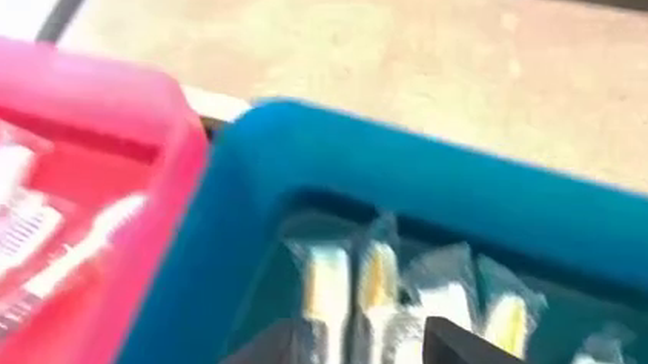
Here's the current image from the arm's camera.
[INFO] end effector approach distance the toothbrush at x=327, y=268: 3 in
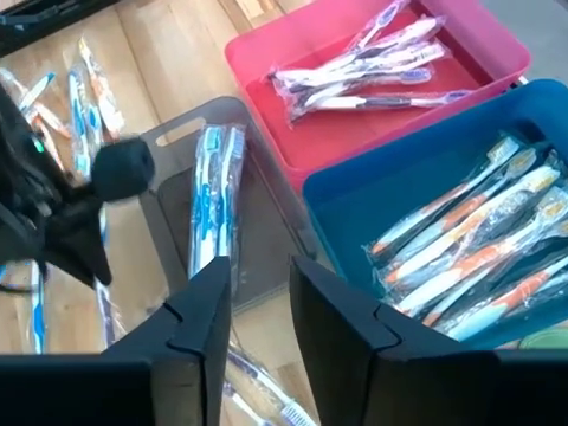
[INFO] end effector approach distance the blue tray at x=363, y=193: 11 in
